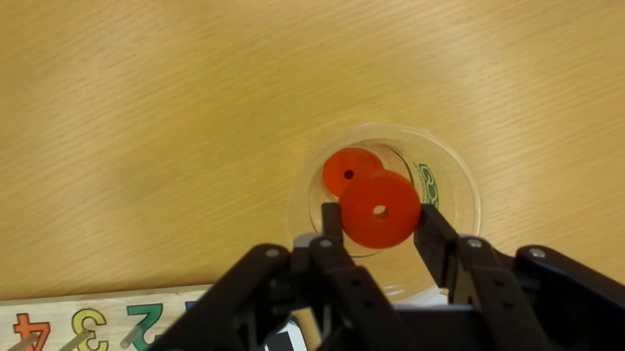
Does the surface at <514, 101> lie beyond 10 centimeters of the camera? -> Yes
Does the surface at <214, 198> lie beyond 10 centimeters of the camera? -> Yes
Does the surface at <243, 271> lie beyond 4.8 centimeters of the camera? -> Yes
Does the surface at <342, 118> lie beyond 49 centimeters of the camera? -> No
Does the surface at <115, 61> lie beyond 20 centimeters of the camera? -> Yes
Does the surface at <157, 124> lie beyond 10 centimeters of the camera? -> Yes
